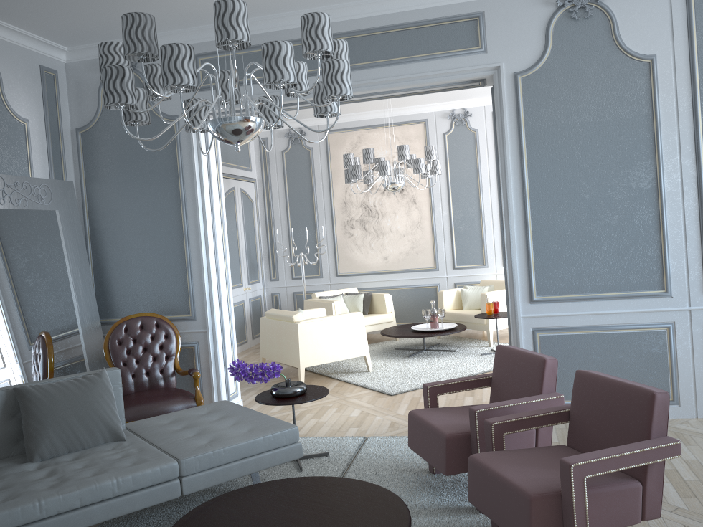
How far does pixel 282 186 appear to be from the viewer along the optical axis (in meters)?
8.12

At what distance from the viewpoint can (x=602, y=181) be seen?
3.85 metres

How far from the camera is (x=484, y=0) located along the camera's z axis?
12.9ft

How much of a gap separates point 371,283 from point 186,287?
3.71 meters

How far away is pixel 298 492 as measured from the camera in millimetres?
2574

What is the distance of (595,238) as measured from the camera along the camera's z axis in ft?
12.7

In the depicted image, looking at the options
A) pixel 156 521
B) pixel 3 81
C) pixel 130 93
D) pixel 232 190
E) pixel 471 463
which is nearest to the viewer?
pixel 130 93

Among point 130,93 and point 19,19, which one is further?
point 19,19

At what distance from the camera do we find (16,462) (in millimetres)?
2838

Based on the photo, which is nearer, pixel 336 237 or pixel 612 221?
pixel 612 221

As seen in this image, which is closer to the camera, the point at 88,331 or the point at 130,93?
the point at 130,93

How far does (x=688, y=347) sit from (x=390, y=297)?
3.80 meters

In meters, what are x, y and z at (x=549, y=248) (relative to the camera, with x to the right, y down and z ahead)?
(1.23, -0.09, 3.94)

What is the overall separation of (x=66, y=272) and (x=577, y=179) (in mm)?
3403

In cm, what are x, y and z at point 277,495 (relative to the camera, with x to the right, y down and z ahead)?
(-30, 93, 256)

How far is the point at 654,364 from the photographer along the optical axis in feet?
12.6

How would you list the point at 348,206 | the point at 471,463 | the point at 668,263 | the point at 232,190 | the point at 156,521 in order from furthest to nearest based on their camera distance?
1. the point at 348,206
2. the point at 232,190
3. the point at 668,263
4. the point at 156,521
5. the point at 471,463

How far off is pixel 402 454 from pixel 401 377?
73.4 inches

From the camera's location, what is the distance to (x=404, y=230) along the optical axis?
780cm

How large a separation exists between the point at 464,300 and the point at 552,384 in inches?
164

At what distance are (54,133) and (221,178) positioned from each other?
3.88 ft

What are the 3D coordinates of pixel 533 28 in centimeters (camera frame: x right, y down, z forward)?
(112, -145, 388)

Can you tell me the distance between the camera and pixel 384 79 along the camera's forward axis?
4.10 metres
